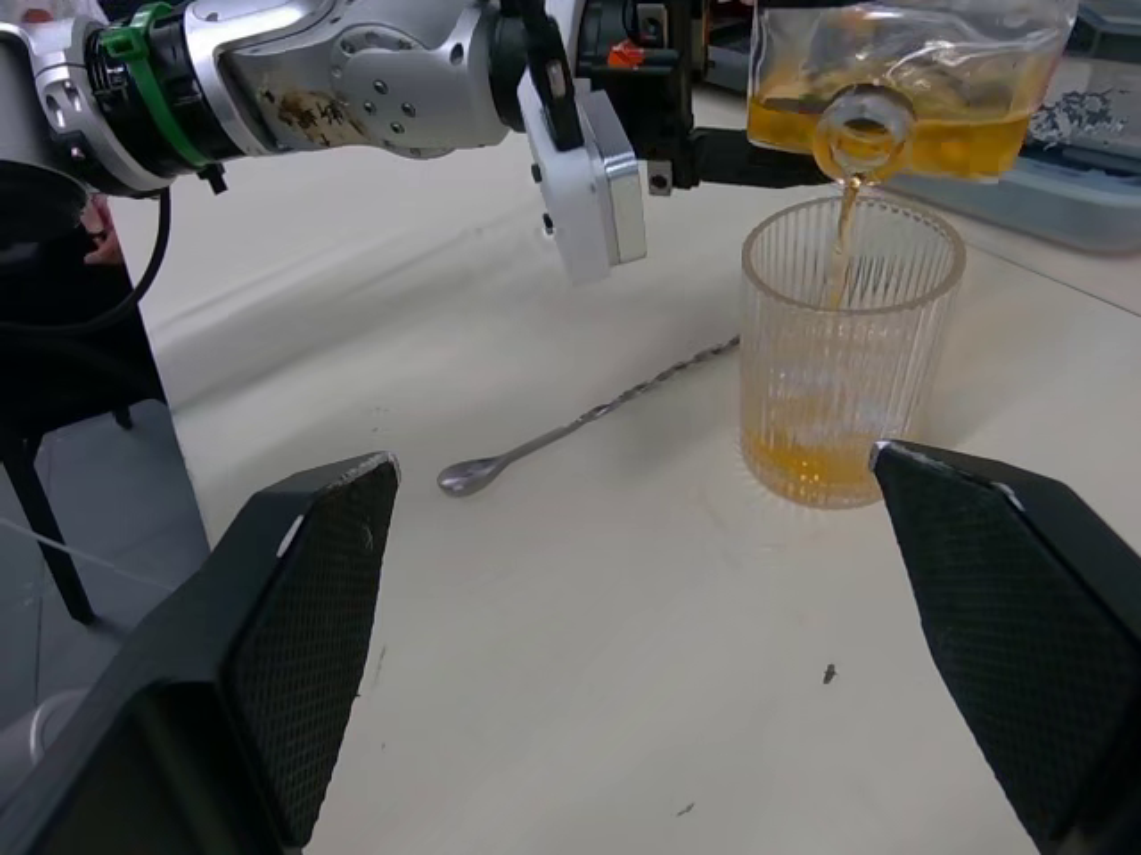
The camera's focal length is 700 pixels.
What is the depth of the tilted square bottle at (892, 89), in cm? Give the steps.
True span ≈ 8.4 cm
Endpoints: (749, 89), (1045, 89)
Span in pixels = 1045 - 749 = 296 px
Distance from the camera = focal length * true span / span in pixels = 700 * 8.4 / 296 = 19.9 cm
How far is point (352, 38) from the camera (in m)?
0.240
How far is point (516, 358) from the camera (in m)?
0.351
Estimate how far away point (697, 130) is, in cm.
25.8
